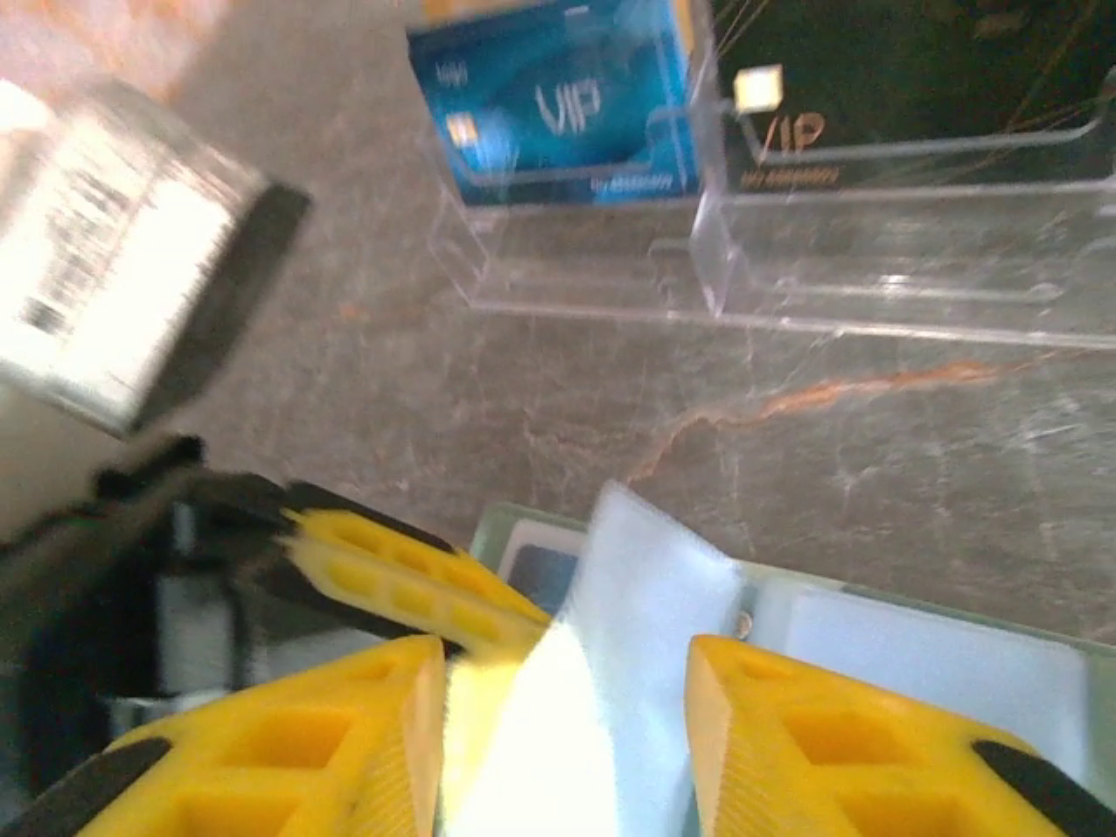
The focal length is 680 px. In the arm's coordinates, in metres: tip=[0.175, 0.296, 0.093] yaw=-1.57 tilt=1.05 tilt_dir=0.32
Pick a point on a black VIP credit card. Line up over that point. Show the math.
Black VIP credit card: at (874, 95)
Where the gripper would land: (737, 717)
Gap right in the image: about 0.062 m
Gap up in the image: about 0.125 m
Image right, in the arm's axes = (cos(yaw), sin(yaw)) = (cos(-1.57), sin(-1.57)) = (0.001, -1.000)
Image up, in the arm's axes = (-sin(yaw), cos(yaw)) = (1.000, 0.001)
Move = gap right * image right + gap up * image up = 0.062 * (0.001, -1.000) + 0.125 * (1.000, 0.001) = (0.125, -0.062) m
New position = tip + move = (0.175, 0.296) + (0.125, -0.062) = (0.300, 0.234) m
Length of the move = sqrt(0.125^2 + (-0.062)^2) = 0.140 m
Lined up before the move (within 0.02 m)? 0.140 >= 0.02, so no
